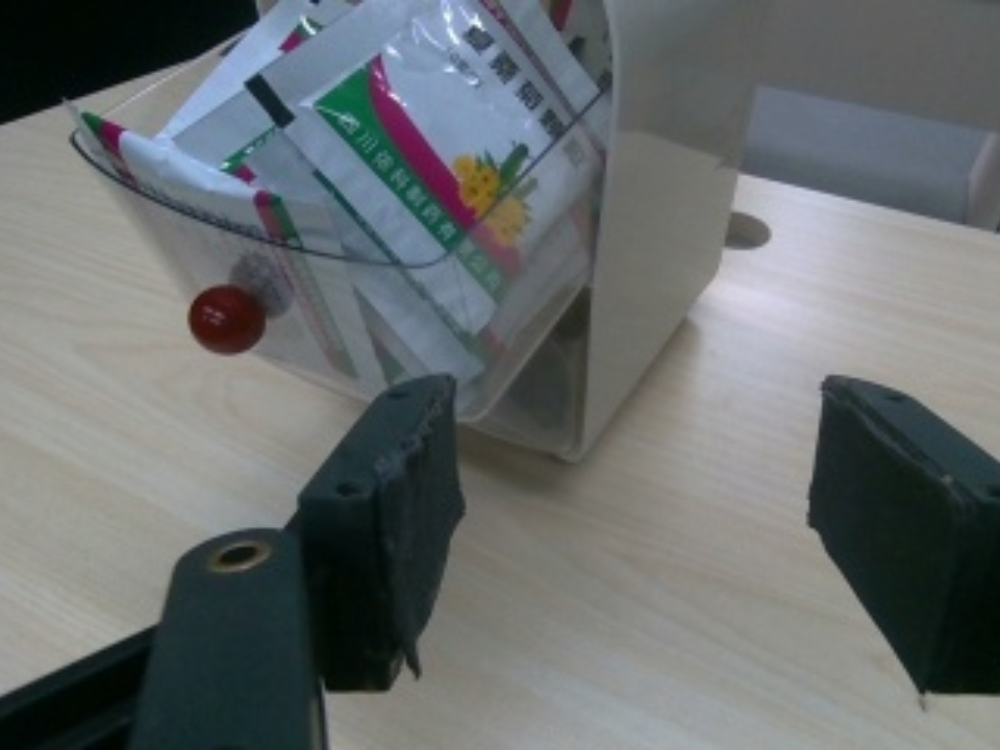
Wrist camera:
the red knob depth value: 0.162 m
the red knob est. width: 0.017 m
